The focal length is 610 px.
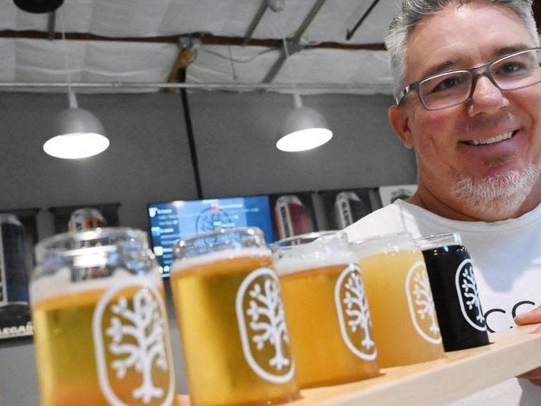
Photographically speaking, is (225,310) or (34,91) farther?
(34,91)

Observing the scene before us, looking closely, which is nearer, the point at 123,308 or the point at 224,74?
the point at 123,308

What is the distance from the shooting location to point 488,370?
783mm

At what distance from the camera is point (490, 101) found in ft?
4.69

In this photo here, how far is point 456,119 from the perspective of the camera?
1.45m

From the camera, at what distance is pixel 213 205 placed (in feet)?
16.6

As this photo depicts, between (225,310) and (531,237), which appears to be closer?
(225,310)

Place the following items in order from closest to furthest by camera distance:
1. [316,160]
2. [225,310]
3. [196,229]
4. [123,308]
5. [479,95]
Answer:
[123,308] < [225,310] < [479,95] < [196,229] < [316,160]

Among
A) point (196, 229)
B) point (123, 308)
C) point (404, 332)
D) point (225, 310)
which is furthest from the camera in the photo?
point (196, 229)

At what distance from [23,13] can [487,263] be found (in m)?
3.54

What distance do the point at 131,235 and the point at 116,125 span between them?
16.0ft

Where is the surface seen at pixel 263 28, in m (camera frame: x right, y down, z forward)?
(-0.06, -1.33, 4.73)

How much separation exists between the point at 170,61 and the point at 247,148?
3.70 ft

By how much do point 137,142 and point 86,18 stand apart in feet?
4.54

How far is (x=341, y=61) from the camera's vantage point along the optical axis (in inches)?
214

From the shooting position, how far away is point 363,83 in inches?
235

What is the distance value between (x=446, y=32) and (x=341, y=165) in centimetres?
448

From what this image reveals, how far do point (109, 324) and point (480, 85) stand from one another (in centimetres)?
117

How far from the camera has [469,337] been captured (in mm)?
929

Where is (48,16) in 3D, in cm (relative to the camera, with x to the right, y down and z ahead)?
(-147, -123, 400)

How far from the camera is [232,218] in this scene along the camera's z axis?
5.07m

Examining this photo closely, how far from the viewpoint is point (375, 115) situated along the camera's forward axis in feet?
20.6

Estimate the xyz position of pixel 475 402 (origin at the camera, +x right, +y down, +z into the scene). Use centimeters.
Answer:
(41, 40, 125)
